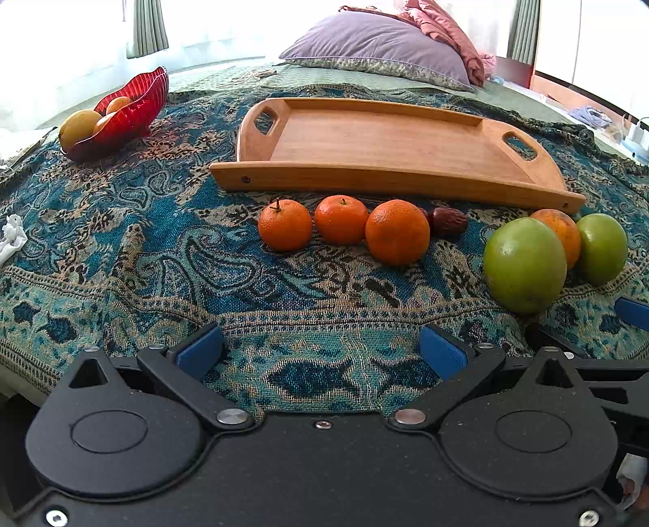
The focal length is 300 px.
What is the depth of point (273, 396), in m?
0.122
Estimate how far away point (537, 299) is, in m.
0.141
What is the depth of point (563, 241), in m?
0.162
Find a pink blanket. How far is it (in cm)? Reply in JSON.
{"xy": [431, 19], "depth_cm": 88.1}
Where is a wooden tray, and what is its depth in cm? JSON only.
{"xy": [352, 147], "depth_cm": 31.3}
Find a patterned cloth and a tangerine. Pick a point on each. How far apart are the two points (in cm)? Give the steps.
Patterned cloth: at (138, 251), depth ≈ 18.0 cm
Tangerine: at (397, 231), depth ≈ 17.5 cm
Gap in the image plane ≈ 17.1 cm
Depth gap = 18.0 - 17.5 = 0.5 cm
Straight-line distance = sqrt(gap in the image plane^2 + depth gap^2) = sqrt(17.1^2 + 0.5^2) = 17.1 cm
